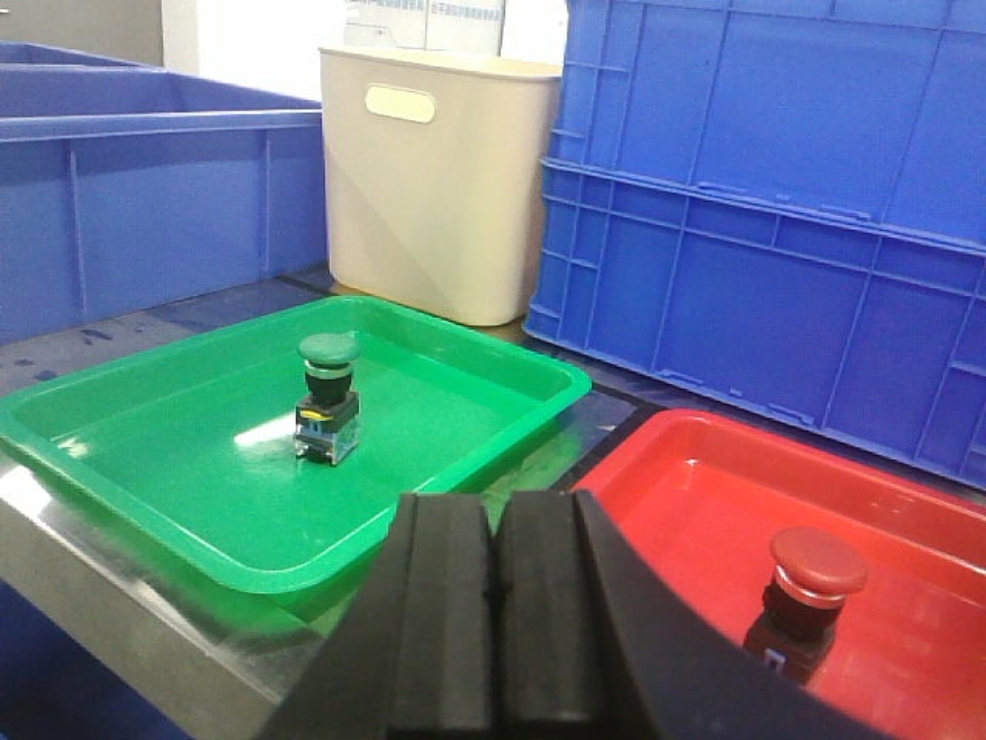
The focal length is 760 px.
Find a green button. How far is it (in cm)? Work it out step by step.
Position in the image: (319, 347)
Endpoints: (298, 349), (358, 349)
Size in the image = 358 − 298 = 60 px
Actual size ≈ 3.6 cm
Depth = focal length × actual size / size in the image = 760 × 3.6 / 60 = 45.6 cm
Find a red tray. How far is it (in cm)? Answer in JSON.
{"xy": [700, 486], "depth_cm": 50.3}
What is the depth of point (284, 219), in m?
0.791
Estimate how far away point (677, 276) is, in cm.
62.0
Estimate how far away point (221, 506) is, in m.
0.432
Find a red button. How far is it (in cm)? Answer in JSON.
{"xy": [817, 558], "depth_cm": 31.8}
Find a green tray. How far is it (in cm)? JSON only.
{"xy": [173, 432], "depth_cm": 50.2}
